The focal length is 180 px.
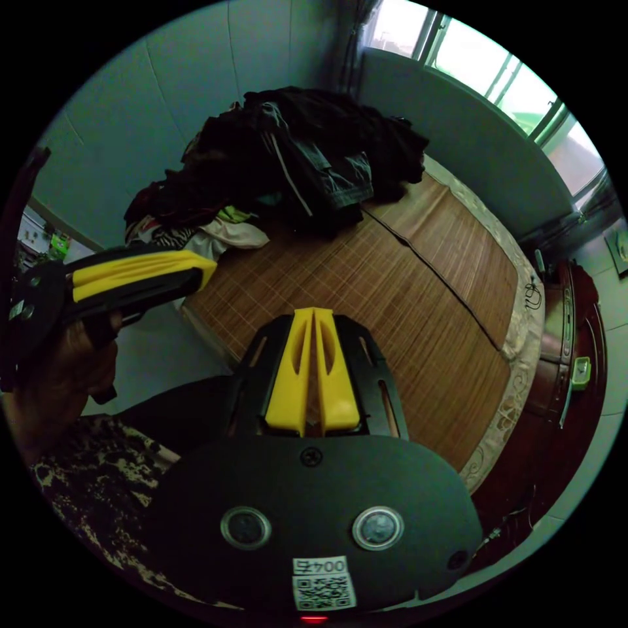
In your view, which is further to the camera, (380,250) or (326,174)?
(380,250)

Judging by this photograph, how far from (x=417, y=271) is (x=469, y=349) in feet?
1.688

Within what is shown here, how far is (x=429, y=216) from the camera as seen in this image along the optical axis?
0.886 m

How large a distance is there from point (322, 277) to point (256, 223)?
0.419 metres

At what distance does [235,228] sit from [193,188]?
27.2 cm

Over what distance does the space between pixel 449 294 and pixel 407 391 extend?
547mm

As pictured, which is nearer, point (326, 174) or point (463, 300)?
point (326, 174)

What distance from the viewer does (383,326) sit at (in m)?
0.756

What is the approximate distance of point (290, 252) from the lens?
31.27 inches

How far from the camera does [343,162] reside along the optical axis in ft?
2.102

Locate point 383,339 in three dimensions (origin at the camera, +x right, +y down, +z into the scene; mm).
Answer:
(290, 95, 746)

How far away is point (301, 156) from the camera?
22.96 inches

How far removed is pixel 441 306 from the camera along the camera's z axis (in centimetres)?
79.2

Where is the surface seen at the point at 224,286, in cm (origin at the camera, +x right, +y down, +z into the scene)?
(-40.9, -13.7, 74.9)

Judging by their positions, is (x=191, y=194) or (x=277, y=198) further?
(x=277, y=198)

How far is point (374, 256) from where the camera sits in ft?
2.667

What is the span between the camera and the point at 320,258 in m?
0.796

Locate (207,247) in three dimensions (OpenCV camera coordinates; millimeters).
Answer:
(-466, -299, 669)

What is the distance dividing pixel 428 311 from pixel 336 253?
518 millimetres

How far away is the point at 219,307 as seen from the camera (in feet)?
2.401

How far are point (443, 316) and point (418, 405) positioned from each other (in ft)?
1.474
